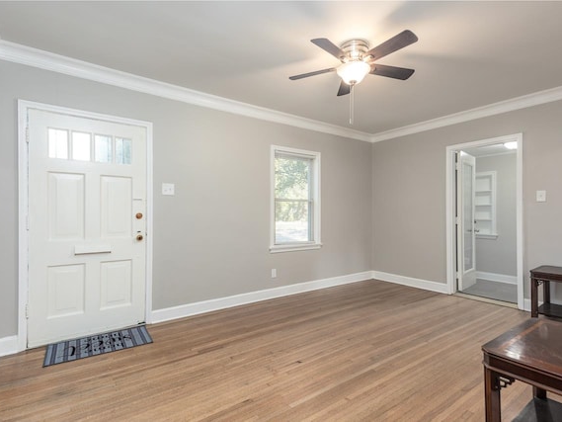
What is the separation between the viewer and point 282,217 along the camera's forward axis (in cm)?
465

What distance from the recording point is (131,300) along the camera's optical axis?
10.9ft

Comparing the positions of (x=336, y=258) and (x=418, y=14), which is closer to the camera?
(x=418, y=14)

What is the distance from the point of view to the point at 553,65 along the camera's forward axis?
293cm

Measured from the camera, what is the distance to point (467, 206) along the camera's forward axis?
5.15 metres

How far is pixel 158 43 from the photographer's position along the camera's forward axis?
2.66 metres

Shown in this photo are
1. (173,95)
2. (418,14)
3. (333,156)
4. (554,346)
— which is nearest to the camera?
(554,346)

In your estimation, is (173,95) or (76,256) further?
(173,95)

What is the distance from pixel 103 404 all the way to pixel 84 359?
2.61ft

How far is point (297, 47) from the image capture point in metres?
2.67

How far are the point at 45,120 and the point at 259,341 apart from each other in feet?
9.58

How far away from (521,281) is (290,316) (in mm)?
3034

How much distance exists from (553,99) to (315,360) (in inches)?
163

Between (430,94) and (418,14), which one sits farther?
(430,94)

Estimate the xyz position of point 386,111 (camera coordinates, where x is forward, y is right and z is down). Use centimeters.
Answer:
(429, 153, -144)

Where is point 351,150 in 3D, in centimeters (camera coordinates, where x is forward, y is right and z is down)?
(538, 127, -108)

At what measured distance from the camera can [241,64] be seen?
2995 millimetres

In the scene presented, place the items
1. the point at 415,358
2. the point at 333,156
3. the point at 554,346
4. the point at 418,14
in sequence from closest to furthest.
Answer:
1. the point at 554,346
2. the point at 418,14
3. the point at 415,358
4. the point at 333,156

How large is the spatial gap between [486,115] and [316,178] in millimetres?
2569

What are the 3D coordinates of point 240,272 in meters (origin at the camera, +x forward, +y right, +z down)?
(4.08, -0.54, 0.83)

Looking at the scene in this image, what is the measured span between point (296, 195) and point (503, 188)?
4.17 m

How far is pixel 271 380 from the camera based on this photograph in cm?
226

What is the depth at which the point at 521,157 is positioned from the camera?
3.83 meters
